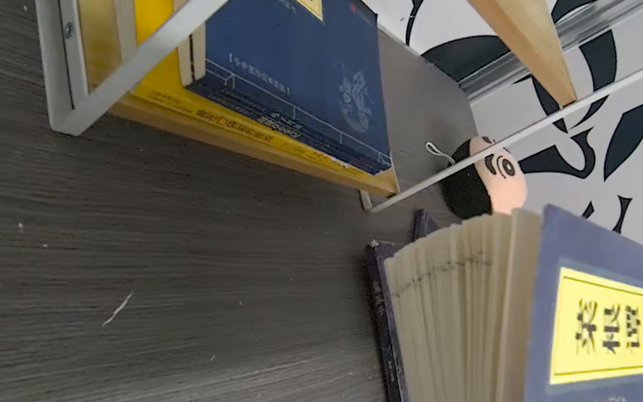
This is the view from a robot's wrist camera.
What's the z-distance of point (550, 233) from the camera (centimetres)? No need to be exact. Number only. 14
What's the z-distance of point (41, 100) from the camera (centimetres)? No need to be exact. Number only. 31
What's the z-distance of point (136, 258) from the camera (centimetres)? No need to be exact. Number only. 31
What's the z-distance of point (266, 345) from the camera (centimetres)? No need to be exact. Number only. 36
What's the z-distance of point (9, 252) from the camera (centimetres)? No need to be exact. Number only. 27
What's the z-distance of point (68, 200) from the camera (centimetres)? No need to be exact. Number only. 30
